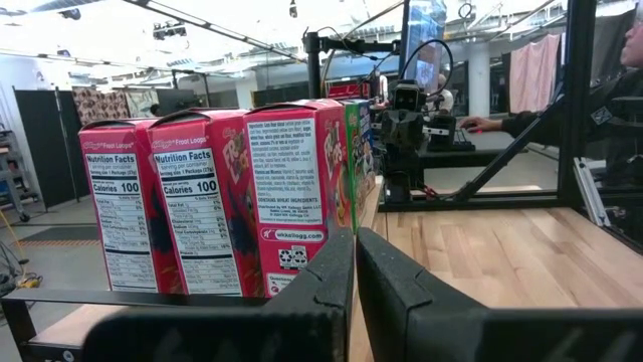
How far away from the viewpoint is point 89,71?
4913 millimetres

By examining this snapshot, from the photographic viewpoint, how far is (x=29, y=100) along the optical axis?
170.59 inches

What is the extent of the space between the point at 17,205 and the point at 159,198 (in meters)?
5.518

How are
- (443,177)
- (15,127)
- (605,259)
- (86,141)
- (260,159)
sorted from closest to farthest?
(260,159) < (86,141) < (605,259) < (443,177) < (15,127)

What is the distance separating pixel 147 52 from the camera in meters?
4.894

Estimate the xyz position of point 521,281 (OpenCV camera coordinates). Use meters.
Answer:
(0.277, 0.136, 0.452)

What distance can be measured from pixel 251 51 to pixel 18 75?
10.077 feet

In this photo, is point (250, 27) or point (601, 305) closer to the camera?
point (601, 305)

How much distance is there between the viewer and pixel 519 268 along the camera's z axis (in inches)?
18.94

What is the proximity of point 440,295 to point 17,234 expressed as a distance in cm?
505.0

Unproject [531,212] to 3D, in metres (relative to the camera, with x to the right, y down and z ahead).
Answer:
(0.439, 0.061, 0.683)

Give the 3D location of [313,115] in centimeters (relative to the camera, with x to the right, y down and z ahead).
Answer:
(-0.5, -3.4, 16.0)

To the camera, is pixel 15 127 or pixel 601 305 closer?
pixel 601 305

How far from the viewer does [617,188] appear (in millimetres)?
708

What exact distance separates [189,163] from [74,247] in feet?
12.269

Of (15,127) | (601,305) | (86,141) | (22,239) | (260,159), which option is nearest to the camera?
(260,159)

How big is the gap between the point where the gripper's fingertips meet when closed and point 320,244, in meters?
0.065

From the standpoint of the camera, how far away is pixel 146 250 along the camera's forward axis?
20.1cm

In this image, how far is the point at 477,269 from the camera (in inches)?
19.47

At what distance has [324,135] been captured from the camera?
6.53 inches

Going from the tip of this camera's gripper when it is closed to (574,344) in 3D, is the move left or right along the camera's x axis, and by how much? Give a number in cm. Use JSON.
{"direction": "right", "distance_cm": 1.8}

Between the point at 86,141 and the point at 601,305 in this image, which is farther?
the point at 601,305

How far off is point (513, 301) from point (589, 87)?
0.478 m

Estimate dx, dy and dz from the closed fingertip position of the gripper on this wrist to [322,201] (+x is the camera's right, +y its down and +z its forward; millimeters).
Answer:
(-11, -10, 58)

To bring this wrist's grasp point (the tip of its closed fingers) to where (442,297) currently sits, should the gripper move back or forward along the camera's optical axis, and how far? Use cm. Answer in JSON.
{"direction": "back", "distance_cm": 4.8}

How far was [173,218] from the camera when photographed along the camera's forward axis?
188mm

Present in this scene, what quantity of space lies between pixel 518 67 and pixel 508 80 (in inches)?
8.14
